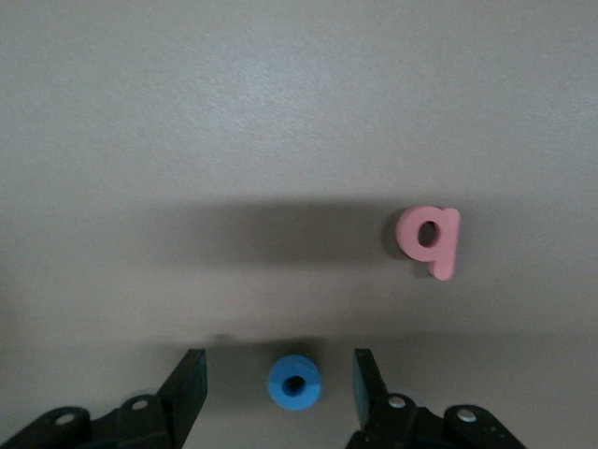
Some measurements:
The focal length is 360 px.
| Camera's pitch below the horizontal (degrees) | 81 |
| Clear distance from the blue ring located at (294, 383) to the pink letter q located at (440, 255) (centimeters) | 6.6 |
